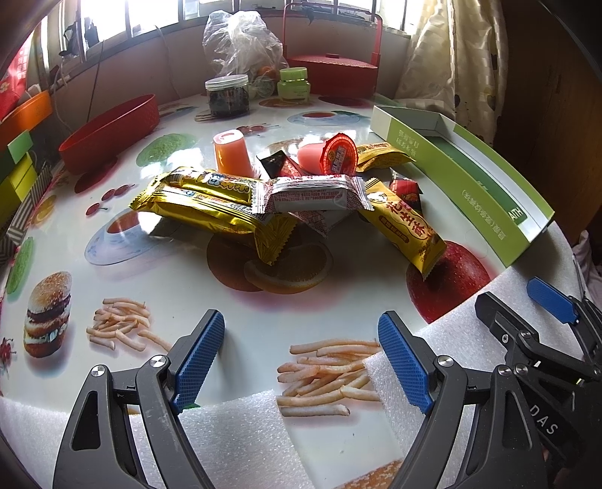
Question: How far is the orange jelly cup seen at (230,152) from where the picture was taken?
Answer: 168mm or so.

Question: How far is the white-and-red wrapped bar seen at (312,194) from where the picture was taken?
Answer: 134mm or so.

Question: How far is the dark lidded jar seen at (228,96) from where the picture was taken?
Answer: 286mm or so.

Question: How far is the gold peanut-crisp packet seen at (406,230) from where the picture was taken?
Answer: 136mm or so.

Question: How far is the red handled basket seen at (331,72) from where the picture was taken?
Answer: 348mm or so.

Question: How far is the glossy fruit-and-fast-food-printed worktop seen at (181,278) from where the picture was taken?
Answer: 134mm or so.

